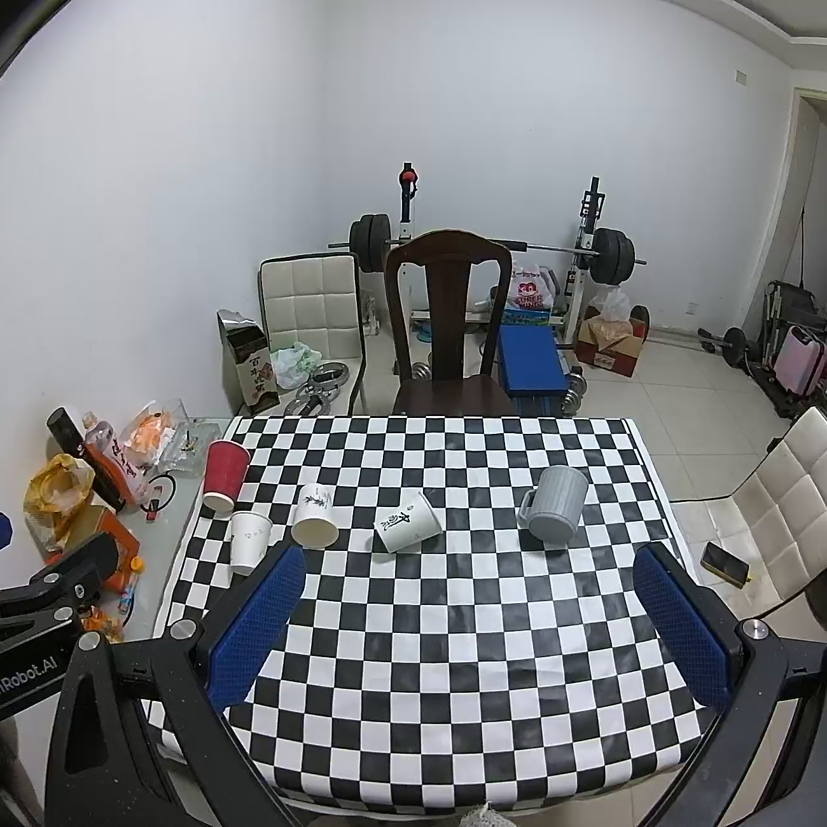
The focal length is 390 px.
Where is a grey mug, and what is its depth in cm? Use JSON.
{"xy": [551, 509], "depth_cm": 56.5}
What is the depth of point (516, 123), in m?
1.638
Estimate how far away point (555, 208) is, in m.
1.995
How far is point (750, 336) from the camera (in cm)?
252.7
